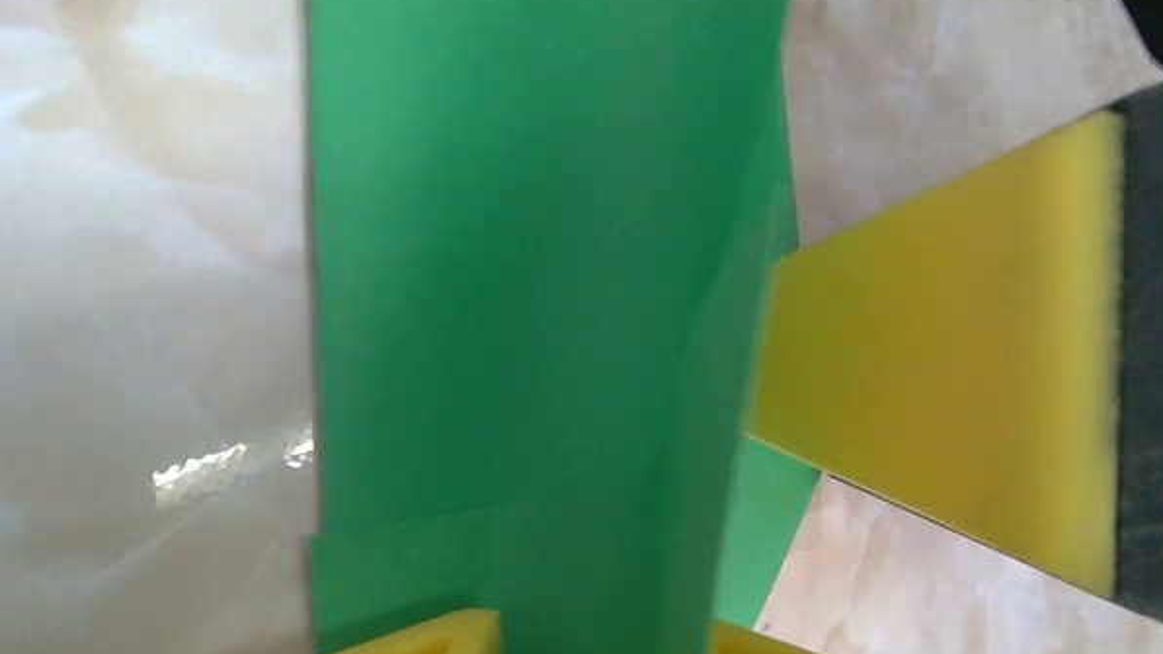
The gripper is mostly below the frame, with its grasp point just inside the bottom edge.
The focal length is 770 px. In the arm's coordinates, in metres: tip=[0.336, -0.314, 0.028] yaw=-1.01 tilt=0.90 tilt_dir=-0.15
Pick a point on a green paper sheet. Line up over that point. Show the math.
Green paper sheet: at (551, 174)
Where the gripper would land: (587, 648)
Offset right in the image ≈ -0.001 m
Offset up in the image ≈ 0.063 m
Image right, in the arm's axes = (cos(yaw), sin(yaw)) = (cos(-1.01), sin(-1.01)) = (0.532, -0.847)
Image up, in the arm's axes = (-sin(yaw), cos(yaw)) = (0.847, 0.532)
Move = offset right × image right + offset up × image up = -0.001 × (0.532, -0.847) + 0.063 × (0.847, 0.532) = (0.053, 0.034) m
Goal = tip + move = (0.336, -0.314) + (0.053, 0.034) = (0.389, -0.280) m
Distance to move = √(0.053² + 0.034²) = 0.063 m
Already lined up (within 0.02 m)? 0.063 ≥ 0.02, so no
